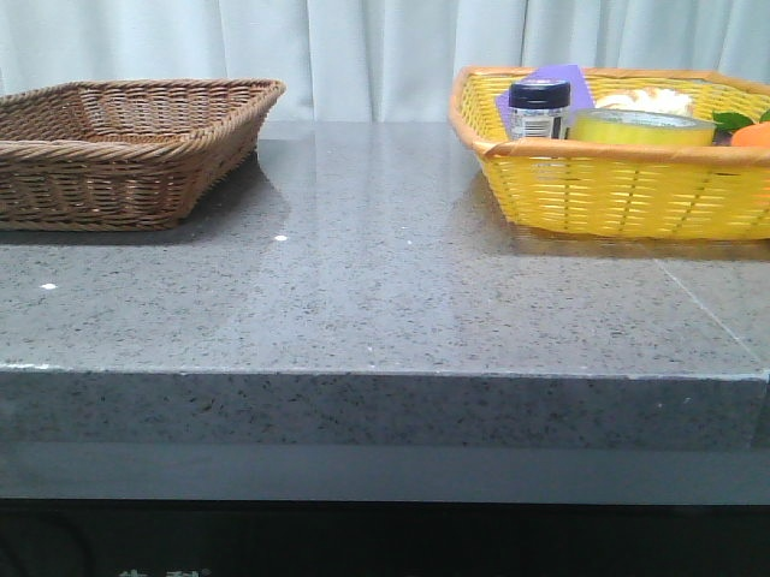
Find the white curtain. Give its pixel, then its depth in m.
(329, 61), 0.800 m
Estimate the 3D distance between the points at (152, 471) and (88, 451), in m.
0.03
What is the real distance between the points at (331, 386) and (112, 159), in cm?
20.7
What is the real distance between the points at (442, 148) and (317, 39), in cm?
23.1
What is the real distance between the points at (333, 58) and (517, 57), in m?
0.25
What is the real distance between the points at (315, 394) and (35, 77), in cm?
80.9
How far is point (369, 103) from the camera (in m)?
0.84
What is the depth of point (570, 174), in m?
0.34
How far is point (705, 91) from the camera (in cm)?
64.9
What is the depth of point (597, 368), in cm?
25.2
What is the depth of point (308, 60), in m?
0.81
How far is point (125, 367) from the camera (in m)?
0.26
